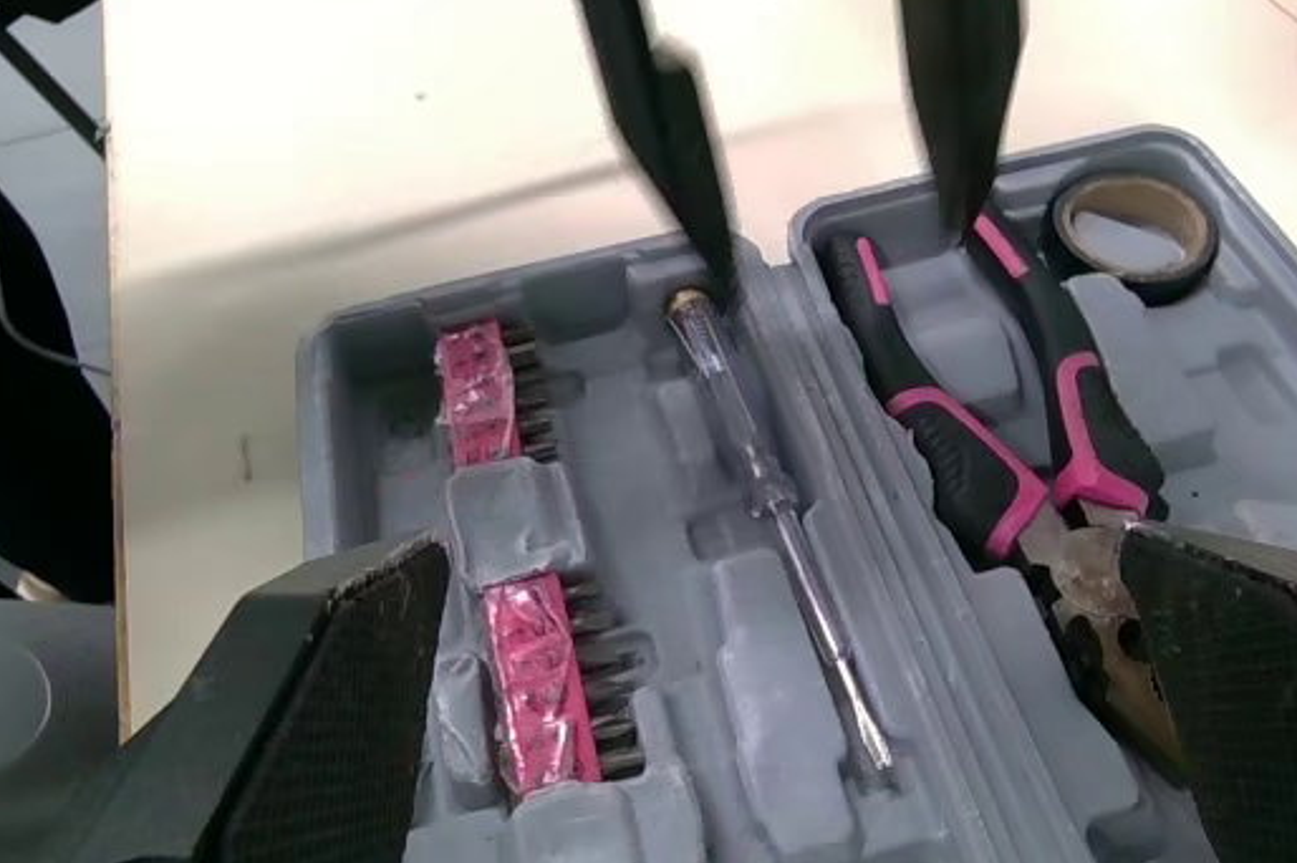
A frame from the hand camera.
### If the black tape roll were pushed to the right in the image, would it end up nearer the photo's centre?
No

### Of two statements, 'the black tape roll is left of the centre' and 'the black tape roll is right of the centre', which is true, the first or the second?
The second

